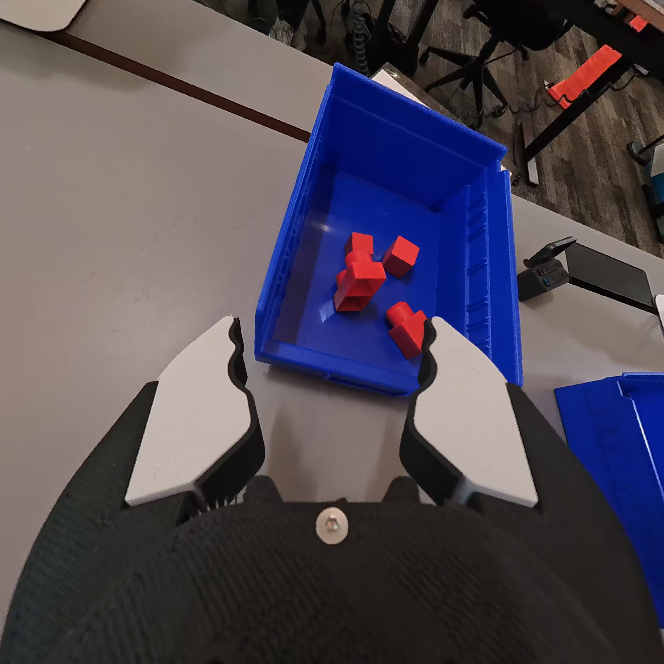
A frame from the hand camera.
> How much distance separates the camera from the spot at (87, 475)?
6.2 centimeters
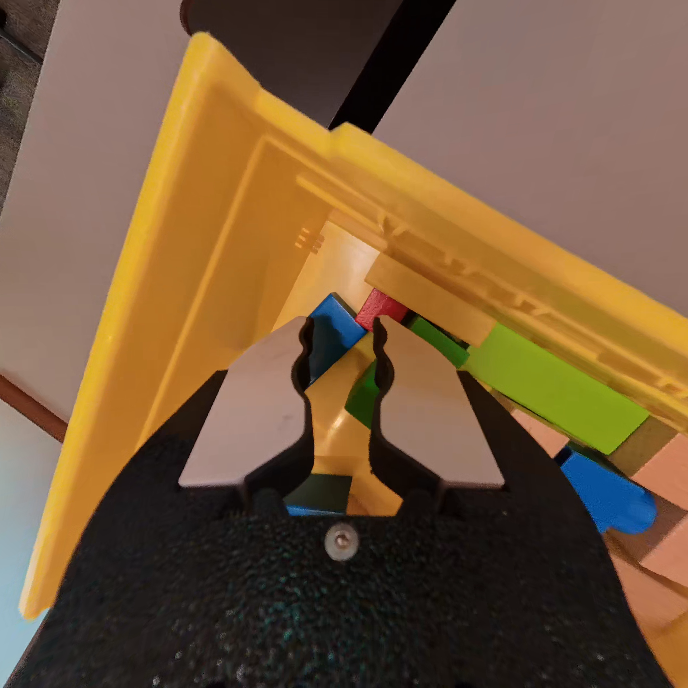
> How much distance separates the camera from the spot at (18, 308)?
20.5 centimeters
